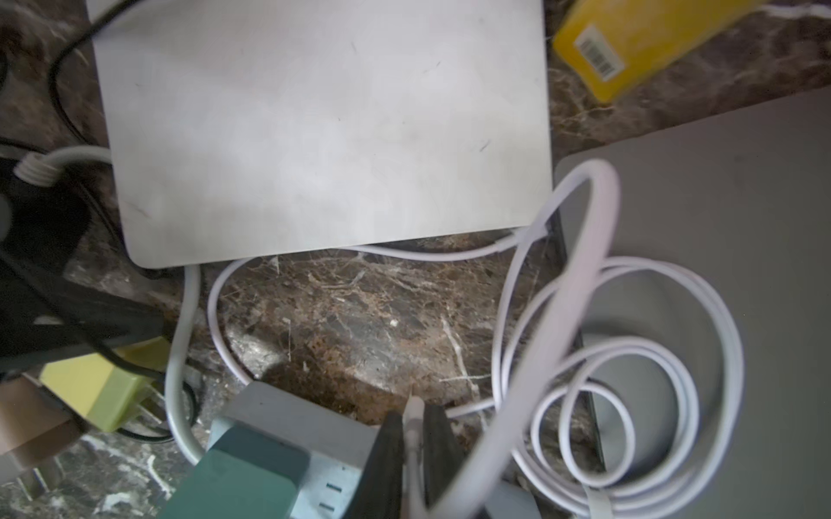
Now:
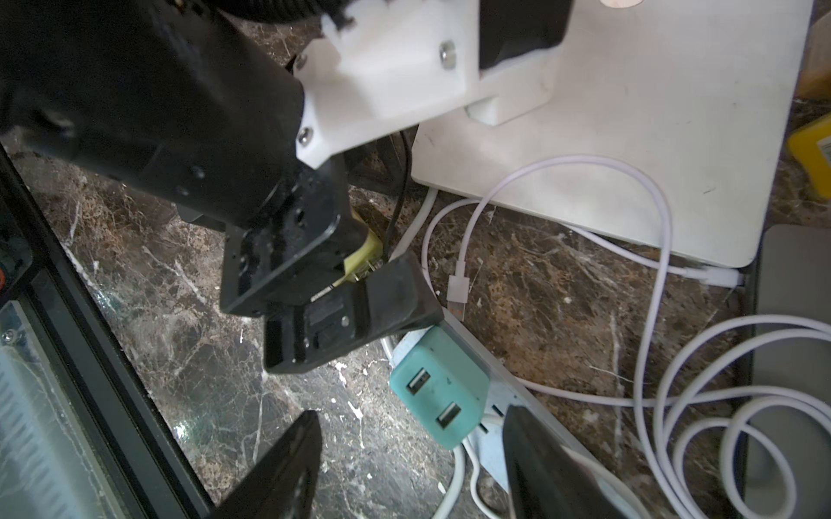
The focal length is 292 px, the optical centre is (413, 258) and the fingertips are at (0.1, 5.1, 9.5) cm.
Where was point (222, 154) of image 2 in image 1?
out of view
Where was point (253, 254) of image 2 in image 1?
out of view
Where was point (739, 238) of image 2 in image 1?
[533, 184]
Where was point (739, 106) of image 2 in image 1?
[487, 21]
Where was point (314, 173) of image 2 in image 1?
out of view
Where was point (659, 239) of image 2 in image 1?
[453, 225]
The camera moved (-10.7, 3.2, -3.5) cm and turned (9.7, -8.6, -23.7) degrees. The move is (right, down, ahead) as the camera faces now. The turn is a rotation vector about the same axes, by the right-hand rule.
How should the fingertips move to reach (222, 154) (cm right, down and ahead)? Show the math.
Same point in image 1: out of view, so can't triangulate
Depth ≈ 8.3 cm
Right of the camera ≈ -5.4 cm
Down from the camera ≈ -2.8 cm
From the fingertips = (right, down, depth) - fingertips = (-5.4, -2.8, 8.3) - (0.1, 5.1, 9.5) = (-5.5, -7.9, -1.2) cm
Between the fingers? no
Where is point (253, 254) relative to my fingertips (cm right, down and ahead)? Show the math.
Same point in image 1: out of view, so can't triangulate
Depth ≈ 10.3 cm
Right of the camera = (x - centre x) * depth / focal length = (253 - 413) * 10.3 / 292 = -5.6 cm
Down from the camera = (y - centre y) * depth / focal length = (254 - 258) * 10.3 / 292 = -0.1 cm
From the fingertips = (right, down, depth) - fingertips = (-5.6, -0.1, 10.3) - (0.1, 5.1, 9.5) = (-5.7, -5.2, 0.8) cm
Between the fingers? no
